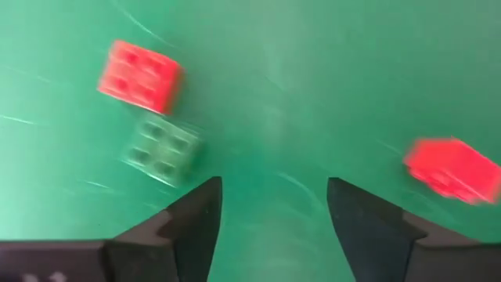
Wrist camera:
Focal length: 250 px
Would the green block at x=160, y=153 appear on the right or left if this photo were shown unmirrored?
left

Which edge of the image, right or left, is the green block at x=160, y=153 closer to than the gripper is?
left

